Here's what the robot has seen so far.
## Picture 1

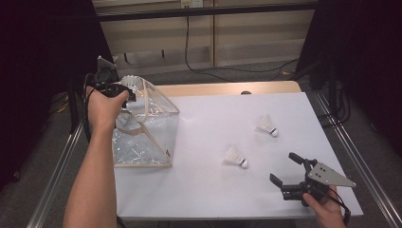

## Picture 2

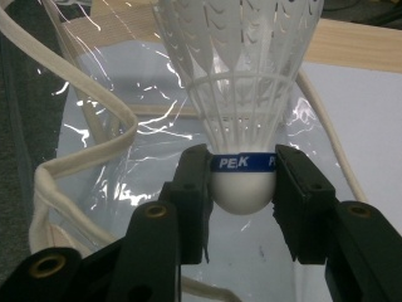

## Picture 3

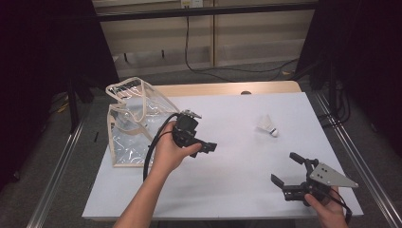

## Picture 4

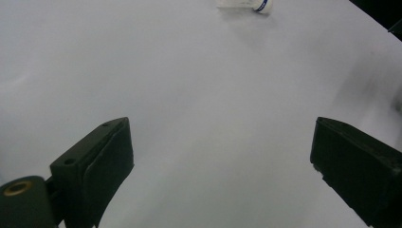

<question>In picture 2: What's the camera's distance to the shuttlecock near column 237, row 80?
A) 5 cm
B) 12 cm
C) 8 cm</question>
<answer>C</answer>
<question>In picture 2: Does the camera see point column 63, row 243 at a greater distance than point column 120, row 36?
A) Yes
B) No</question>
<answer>B</answer>
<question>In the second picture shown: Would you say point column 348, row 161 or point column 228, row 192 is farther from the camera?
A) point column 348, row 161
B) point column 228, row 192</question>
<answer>A</answer>
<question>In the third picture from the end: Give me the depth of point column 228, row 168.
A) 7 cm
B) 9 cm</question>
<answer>B</answer>
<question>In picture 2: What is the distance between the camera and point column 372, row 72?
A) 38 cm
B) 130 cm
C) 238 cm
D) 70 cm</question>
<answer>A</answer>
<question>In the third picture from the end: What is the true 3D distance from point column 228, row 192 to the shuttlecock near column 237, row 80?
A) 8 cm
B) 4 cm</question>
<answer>B</answer>
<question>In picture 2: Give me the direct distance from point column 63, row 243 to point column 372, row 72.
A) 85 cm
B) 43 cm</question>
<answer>B</answer>
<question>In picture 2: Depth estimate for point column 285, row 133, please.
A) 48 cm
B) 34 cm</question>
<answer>B</answer>
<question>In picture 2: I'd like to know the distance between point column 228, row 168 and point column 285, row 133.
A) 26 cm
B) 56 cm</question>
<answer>A</answer>
